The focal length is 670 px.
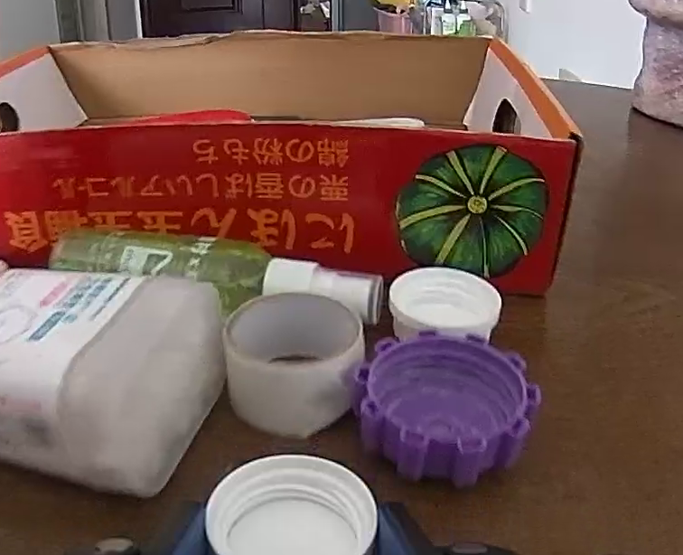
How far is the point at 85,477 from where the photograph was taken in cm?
16.0

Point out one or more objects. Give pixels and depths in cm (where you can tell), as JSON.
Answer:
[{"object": "white ring", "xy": [291, 358]}, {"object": "green bottle", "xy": [164, 258]}, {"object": "white screw cap", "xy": [291, 535], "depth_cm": 13.3}, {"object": "purple cap", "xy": [440, 409], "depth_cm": 18.2}, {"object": "white plastic bottle", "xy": [74, 376], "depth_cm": 15.3}]

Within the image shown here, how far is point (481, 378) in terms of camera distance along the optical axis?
19.1 centimetres

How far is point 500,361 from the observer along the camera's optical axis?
196mm

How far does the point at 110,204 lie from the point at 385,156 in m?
0.11

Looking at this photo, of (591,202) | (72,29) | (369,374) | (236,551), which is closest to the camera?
(236,551)

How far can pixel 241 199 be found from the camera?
0.25 meters

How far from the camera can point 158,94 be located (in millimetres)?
450

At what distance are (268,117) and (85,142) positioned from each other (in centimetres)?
22.3

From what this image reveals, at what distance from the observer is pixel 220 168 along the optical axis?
0.25 metres

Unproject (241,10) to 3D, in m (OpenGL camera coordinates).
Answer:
(-0.654, 1.855, -4.352)

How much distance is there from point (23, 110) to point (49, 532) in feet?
1.05

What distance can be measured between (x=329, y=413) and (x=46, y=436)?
8.2cm

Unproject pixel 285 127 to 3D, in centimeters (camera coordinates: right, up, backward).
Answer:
(-2.0, 5.4, -23.6)

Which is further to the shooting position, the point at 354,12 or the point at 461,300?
the point at 354,12

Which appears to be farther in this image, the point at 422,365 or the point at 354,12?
the point at 354,12

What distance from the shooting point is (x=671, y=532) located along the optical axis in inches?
6.39

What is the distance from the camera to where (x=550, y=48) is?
1550 mm
